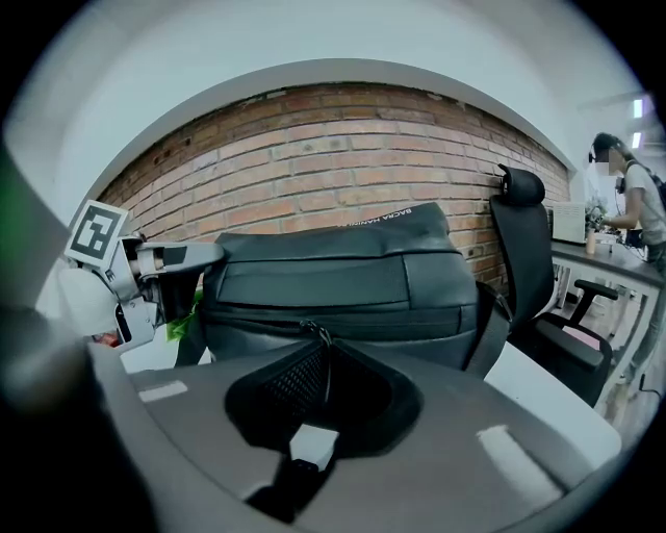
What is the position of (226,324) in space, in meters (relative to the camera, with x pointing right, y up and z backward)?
(-0.114, -0.066, -0.144)

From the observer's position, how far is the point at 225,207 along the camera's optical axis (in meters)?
0.434

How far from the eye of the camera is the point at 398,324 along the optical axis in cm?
9.8

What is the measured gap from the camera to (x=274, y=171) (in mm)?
423

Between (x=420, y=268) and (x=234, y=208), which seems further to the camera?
(x=234, y=208)

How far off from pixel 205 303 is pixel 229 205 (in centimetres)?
40.2

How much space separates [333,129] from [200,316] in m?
0.569

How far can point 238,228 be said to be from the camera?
0.450 m

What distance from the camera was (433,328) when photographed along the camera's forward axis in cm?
9.1

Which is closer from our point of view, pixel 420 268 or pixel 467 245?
pixel 420 268

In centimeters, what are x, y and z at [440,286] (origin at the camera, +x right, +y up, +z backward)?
(7.4, -1.6, -9.4)

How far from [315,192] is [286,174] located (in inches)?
4.16

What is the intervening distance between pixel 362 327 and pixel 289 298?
2.55 inches

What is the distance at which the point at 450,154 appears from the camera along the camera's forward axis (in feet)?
1.415

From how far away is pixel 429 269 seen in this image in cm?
10.0

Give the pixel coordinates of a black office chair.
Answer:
[520,239]

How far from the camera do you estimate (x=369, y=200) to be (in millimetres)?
457

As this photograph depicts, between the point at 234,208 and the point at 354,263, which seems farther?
the point at 234,208
